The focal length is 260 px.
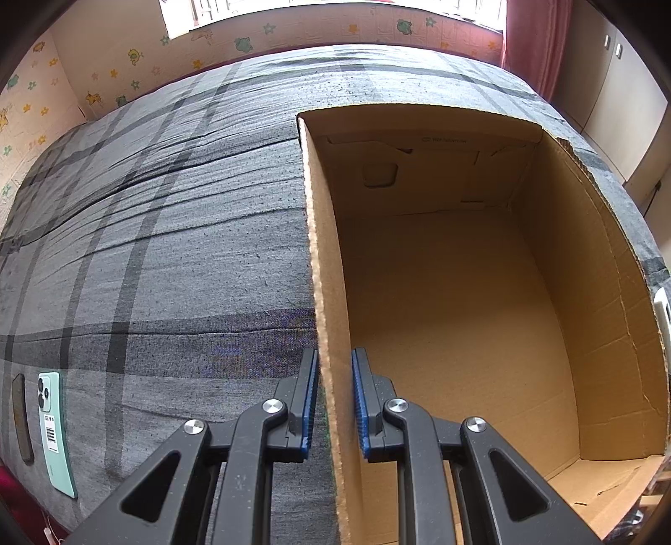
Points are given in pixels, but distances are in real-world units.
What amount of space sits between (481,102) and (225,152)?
0.515 meters

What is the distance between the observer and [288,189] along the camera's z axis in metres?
0.260

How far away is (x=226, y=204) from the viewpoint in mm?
259

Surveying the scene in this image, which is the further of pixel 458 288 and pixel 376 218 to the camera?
pixel 376 218

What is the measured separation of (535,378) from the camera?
0.156 metres

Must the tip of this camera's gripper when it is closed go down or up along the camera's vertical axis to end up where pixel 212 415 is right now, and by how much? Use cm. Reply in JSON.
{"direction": "down", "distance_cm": 5.8}

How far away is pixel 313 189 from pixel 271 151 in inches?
9.39

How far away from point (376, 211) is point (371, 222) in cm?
1.2

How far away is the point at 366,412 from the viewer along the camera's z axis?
0.077 m

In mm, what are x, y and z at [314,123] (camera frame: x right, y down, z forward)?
(-11, -111, 146)

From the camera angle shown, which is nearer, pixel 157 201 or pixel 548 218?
pixel 548 218

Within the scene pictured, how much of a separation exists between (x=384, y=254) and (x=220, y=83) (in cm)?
62.0

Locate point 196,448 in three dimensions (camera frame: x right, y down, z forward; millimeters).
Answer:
(-38, 45, 56)

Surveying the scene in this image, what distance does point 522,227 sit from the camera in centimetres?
21.0

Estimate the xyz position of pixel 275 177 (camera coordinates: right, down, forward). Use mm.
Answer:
(-63, -128, 271)

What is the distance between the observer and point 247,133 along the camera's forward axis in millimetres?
328

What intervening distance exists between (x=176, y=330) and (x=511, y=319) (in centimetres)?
28.8

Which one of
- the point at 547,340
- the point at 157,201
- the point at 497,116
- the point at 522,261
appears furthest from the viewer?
the point at 157,201

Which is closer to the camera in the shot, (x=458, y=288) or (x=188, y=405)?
(x=188, y=405)

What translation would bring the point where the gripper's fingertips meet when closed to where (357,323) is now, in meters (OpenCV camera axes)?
(0.020, -0.010, 0.058)

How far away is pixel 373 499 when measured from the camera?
0.132 meters

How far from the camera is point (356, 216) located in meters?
0.229

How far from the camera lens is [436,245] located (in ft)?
0.708

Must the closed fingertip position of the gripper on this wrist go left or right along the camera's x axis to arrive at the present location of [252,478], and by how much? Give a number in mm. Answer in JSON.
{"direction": "left", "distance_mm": 19}

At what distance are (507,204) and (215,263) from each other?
30.9 cm

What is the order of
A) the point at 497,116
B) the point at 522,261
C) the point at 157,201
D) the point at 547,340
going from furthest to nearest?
the point at 157,201 > the point at 522,261 > the point at 547,340 > the point at 497,116

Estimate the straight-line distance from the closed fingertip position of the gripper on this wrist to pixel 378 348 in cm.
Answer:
6.0
